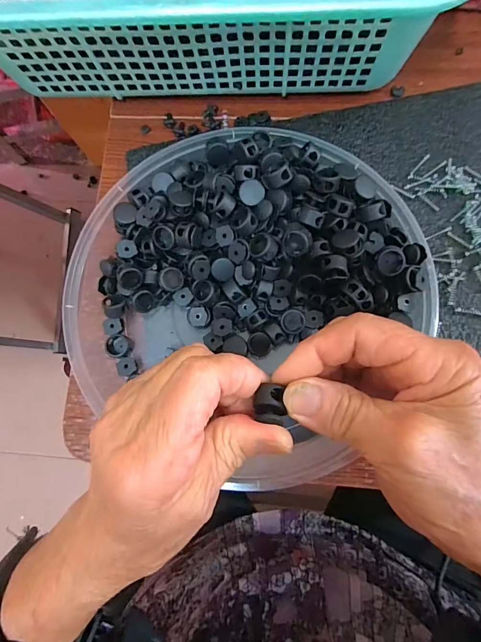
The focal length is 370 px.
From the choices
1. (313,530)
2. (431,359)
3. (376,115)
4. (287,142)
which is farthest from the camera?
(313,530)

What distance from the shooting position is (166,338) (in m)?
0.27

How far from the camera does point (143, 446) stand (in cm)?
13.4

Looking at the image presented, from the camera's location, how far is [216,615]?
273 millimetres

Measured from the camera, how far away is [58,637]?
17.8cm

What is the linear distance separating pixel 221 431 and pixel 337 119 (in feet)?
0.86

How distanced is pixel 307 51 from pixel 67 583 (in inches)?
13.47

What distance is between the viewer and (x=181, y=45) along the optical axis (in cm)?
25.5

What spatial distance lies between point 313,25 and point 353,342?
8.34 inches

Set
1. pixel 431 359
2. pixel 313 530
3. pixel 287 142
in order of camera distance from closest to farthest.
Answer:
pixel 431 359 → pixel 287 142 → pixel 313 530

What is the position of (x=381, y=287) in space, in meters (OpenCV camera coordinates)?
(0.090, -0.022, 0.237)

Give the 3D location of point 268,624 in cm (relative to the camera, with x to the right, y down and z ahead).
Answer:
(2.0, 21.6, 26.3)

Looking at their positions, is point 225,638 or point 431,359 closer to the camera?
point 431,359

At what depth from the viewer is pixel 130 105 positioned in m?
0.32

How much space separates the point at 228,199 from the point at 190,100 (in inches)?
5.59

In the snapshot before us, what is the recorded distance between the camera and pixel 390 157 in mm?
288

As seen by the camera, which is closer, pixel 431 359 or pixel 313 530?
pixel 431 359

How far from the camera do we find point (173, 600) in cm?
30.9

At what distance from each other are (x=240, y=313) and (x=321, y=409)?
0.372ft

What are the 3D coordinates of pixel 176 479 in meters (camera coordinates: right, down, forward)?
(-0.024, 0.058, 0.135)

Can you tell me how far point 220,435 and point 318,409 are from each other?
0.149 feet

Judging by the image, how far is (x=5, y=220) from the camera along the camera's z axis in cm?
108.2

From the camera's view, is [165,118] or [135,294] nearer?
[135,294]
